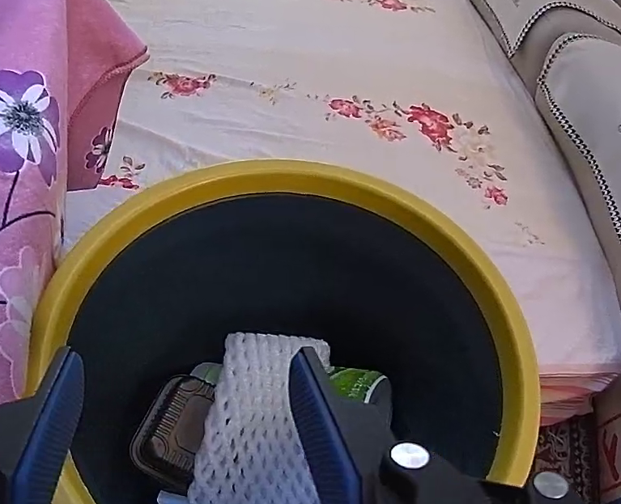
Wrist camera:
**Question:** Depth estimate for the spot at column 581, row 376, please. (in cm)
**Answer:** ~79.1 centimeters.

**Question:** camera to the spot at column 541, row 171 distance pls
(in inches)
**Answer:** ~43.2 inches.

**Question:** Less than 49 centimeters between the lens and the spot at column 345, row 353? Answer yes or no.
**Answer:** Yes.

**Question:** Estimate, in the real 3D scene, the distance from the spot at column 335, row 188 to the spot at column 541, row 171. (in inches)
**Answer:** ~39.5 inches.

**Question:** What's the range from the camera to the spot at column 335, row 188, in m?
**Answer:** ~0.273 meters.

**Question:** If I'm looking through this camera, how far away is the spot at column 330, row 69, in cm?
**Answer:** ~121.6 centimeters.

